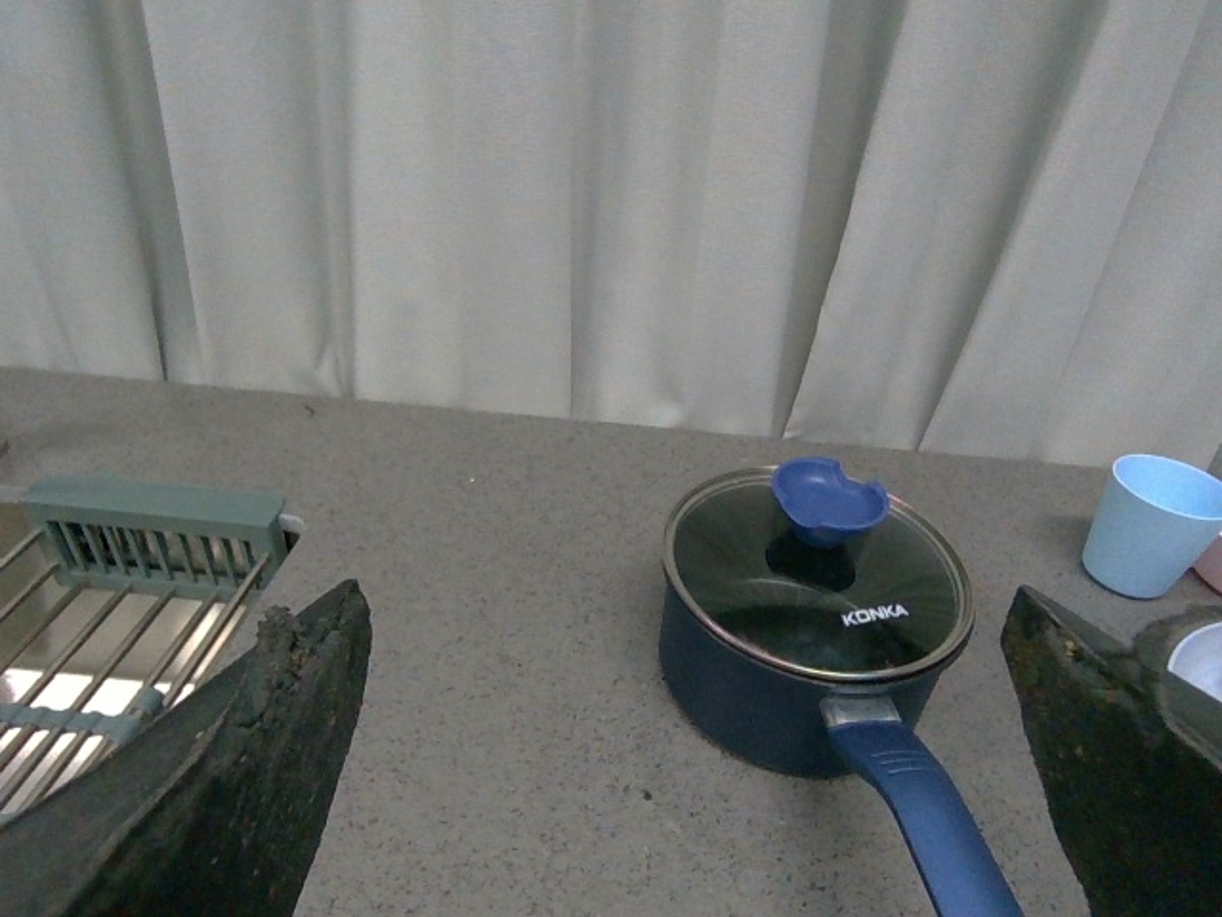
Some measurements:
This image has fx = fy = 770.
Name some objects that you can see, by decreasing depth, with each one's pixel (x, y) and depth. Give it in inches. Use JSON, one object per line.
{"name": "white curtain", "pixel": [953, 226], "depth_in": 23.7}
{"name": "green dish rack", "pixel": [119, 597], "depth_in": 23.0}
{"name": "pink cup", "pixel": [1209, 564], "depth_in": 21.7}
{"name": "light blue cup", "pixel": [1156, 516], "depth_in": 20.0}
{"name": "dark blue cooking pot", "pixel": [883, 616], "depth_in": 15.6}

